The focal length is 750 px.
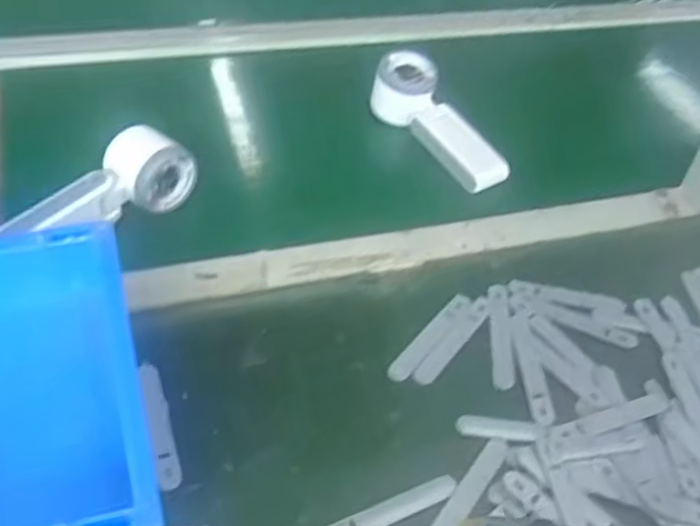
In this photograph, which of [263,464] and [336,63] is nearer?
[263,464]

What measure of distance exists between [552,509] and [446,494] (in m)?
0.067

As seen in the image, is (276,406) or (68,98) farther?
(68,98)

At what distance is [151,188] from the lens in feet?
1.992

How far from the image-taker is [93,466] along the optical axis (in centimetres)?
44.0

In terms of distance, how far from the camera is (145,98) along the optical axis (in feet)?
2.678

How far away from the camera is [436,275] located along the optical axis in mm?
611

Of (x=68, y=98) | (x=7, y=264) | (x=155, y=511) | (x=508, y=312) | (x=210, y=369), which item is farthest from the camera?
(x=68, y=98)

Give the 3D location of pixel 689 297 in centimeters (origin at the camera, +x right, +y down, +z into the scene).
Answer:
(28.5, 2.9, 62.0)

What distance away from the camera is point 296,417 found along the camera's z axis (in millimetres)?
507

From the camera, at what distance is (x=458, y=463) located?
49.2 centimetres

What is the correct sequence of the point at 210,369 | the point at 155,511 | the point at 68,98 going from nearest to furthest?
the point at 155,511
the point at 210,369
the point at 68,98

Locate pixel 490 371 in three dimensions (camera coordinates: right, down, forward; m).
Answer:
(0.102, 0.079, 0.543)

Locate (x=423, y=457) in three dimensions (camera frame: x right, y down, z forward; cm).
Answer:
(4.9, 12.8, 49.5)

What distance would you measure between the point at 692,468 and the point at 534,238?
23.9cm

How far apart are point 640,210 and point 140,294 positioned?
1.478 feet

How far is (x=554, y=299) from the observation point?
1.957 ft

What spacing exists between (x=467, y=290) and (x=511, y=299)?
0.036 meters

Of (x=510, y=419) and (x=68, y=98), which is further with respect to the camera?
(x=68, y=98)

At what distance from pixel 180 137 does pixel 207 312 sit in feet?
1.099

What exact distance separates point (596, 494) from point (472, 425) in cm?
9.1

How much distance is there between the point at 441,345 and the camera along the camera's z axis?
558 millimetres

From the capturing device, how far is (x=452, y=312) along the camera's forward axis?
0.578m
